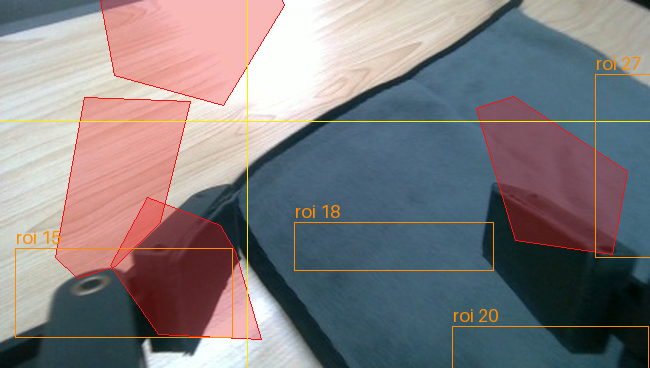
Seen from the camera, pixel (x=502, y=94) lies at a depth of 285 millimetres.
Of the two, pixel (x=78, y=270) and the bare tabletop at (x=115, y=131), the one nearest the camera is pixel (x=78, y=270).
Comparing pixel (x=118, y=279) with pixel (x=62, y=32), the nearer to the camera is pixel (x=118, y=279).
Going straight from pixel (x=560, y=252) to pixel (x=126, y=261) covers 189 millimetres.
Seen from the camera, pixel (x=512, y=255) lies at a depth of 87 millimetres.
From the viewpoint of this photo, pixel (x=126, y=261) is 174 millimetres away.
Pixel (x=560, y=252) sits 70 millimetres from the camera.
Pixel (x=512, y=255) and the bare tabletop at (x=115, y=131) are 237 millimetres apart.
